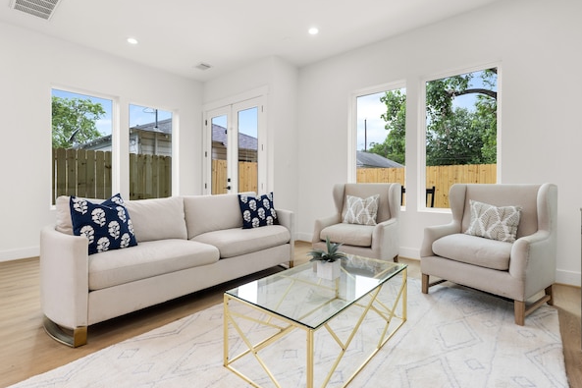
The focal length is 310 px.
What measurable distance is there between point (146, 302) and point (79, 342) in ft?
1.35

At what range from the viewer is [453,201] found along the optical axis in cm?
300

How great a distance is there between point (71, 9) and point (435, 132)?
4.40 metres

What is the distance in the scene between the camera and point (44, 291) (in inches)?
78.0

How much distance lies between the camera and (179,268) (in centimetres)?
226

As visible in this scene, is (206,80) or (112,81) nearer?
(112,81)

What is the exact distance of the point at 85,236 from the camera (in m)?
2.03

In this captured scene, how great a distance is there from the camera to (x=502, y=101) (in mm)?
3317

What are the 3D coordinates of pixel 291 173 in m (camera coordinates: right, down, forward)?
(0.02, -0.33, 5.00)

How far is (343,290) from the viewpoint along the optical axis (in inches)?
67.9

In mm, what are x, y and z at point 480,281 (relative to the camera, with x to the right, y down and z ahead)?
(1386, 639, 2289)

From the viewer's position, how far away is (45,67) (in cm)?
401

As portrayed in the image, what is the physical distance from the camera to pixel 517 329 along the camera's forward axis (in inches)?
79.3

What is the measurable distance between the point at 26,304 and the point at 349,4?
4041 millimetres

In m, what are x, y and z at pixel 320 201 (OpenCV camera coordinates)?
(0.46, 0.12, 4.86)

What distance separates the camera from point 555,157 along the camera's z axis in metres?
3.00

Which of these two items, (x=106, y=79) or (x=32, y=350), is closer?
(x=32, y=350)

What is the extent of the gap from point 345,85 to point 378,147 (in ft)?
3.39

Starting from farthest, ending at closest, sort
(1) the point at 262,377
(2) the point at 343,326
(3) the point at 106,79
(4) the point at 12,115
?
(3) the point at 106,79 → (4) the point at 12,115 → (2) the point at 343,326 → (1) the point at 262,377

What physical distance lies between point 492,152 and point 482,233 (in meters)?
1.33

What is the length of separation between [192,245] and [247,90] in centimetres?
324

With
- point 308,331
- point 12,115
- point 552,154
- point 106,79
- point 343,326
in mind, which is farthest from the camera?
point 106,79

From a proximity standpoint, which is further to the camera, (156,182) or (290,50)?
(156,182)
